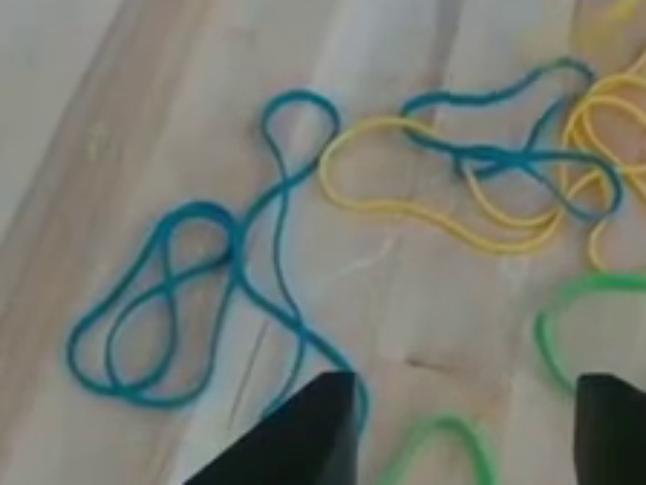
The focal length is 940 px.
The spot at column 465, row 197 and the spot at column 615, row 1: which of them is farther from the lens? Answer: spot at column 615, row 1
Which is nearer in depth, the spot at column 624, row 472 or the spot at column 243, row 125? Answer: spot at column 624, row 472
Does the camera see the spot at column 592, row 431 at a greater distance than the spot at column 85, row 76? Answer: no
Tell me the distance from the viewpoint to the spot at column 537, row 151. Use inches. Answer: 13.1
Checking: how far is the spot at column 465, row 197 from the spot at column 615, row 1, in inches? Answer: 4.9
